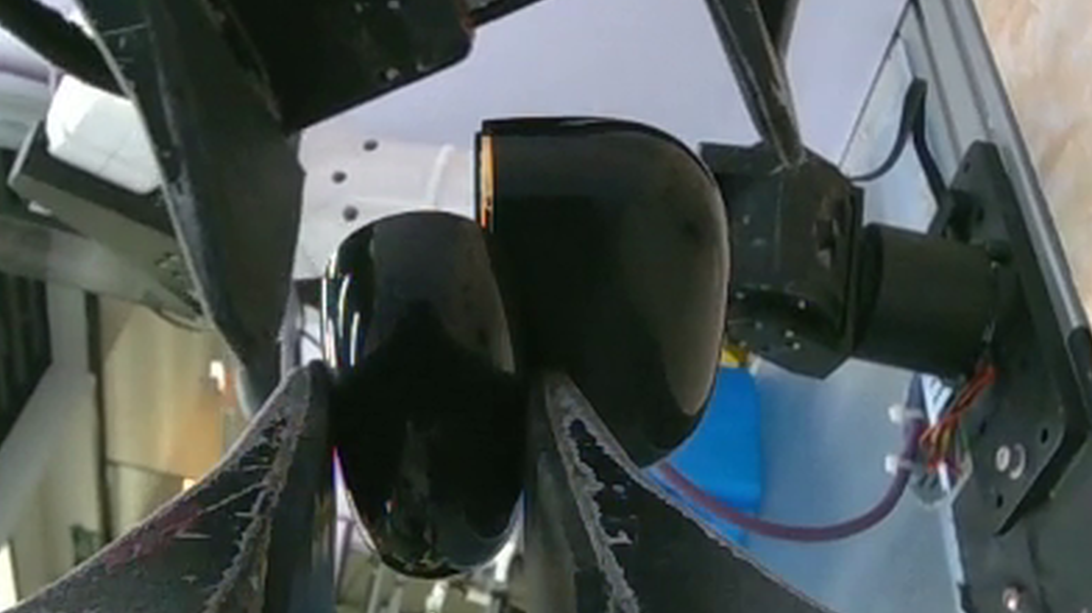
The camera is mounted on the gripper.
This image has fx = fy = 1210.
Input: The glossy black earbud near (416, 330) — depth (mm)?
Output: Somewhere near 125 mm.
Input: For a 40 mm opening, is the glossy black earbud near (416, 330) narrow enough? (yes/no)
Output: Yes
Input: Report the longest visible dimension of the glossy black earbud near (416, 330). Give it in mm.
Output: My estimate is 40 mm.
